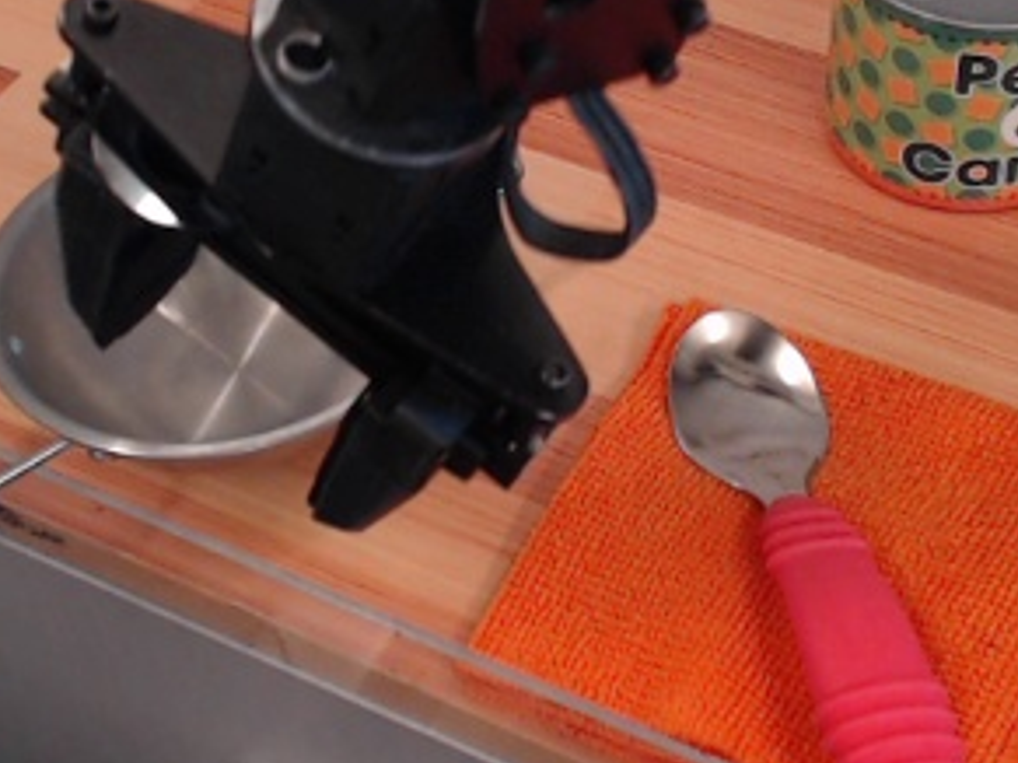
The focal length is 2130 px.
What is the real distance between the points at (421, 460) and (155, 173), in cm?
6.4
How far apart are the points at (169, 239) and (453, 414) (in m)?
0.078
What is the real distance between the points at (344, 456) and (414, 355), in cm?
2.3
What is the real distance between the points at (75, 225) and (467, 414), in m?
0.075
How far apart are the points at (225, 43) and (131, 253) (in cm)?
4.9
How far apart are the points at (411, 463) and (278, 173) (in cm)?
5.6
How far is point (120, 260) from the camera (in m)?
0.366
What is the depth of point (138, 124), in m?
0.341
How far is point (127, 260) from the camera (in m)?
0.370
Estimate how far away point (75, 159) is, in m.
0.341
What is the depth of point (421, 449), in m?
0.336
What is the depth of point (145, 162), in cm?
34.6
